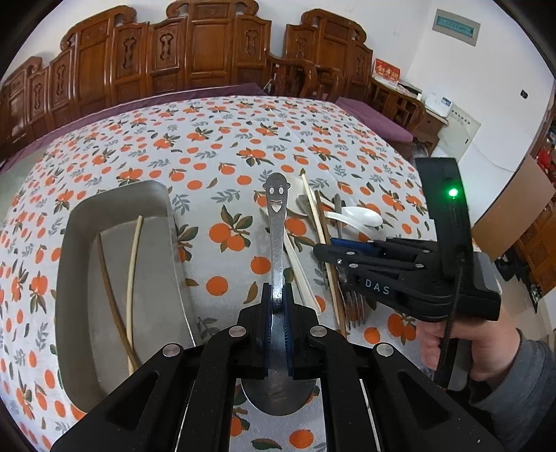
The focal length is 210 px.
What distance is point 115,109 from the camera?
708mm

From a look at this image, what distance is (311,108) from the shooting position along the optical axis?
56.5 centimetres

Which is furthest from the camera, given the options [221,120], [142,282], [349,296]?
[221,120]

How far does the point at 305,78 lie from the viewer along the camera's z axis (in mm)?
654

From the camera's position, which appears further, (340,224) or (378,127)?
(378,127)

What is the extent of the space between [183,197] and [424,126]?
5.489 ft

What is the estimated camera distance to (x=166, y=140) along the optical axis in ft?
1.111

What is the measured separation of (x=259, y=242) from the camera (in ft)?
0.768

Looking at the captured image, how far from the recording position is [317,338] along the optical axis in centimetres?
7.5

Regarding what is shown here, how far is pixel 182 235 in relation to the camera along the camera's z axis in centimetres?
22.2

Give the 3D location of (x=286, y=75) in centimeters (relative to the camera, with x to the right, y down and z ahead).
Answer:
(3.8, -74.2, 77.9)

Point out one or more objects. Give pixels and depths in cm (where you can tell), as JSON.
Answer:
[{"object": "pale chopstick", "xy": [131, 278], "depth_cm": 17.5}, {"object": "dark chopstick", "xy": [110, 292], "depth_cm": 16.1}, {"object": "metal spoon", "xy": [277, 240]}, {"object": "steel tray", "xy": [115, 268], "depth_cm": 17.8}]

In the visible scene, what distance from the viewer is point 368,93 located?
122.4 cm

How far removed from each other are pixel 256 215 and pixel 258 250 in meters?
0.051

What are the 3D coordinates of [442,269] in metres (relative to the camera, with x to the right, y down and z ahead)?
(0.113, 0.022, 0.113)

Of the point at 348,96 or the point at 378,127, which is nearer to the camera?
the point at 378,127

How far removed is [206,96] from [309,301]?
1044 millimetres

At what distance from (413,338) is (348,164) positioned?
12.53 inches
